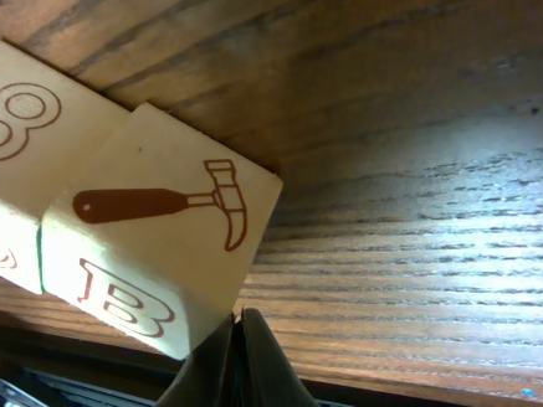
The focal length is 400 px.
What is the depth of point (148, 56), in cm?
6.8
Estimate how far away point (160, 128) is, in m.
0.074
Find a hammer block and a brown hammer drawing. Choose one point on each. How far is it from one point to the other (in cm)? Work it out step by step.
Hammer block: at (157, 216), depth: about 6.5 cm
Brown hammer drawing: at (102, 206), depth: about 6.4 cm
Offset across the image: about 0.9 cm
Depth offset = 6.5 - 6.4 = 0.1 cm
Straight-line distance = sqrt(offset across the image^2 + depth offset^2) = sqrt(0.9^2 + 0.1^2) = 0.9 cm
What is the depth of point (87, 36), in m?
0.070
